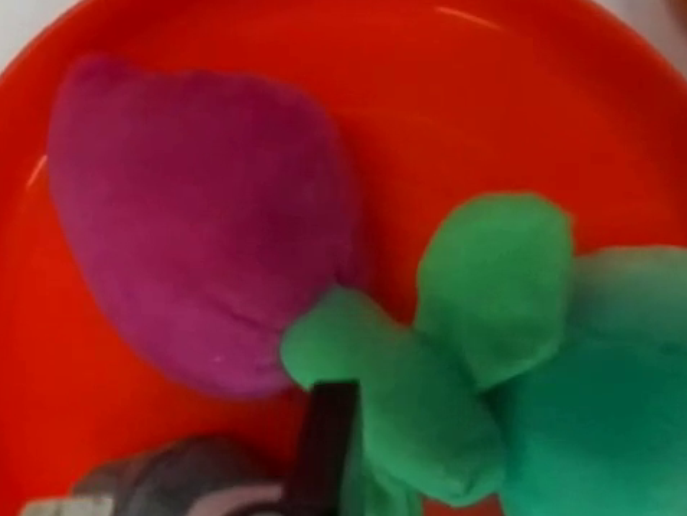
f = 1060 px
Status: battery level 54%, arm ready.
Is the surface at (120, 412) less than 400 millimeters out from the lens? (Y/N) Y
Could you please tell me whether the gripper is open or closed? It isn't clear from this view whether the gripper is open or closed.
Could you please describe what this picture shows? A close-up view of a red, rounded dish or tray holding a magenta plush item and green and teal plush items, with a dark object and part of what may be a gripper at the bottom edge.
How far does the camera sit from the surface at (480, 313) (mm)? 174 millimeters
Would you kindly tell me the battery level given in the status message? The battery level is 54%.
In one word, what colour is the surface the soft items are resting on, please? Red
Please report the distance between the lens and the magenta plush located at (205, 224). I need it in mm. 190 millimeters
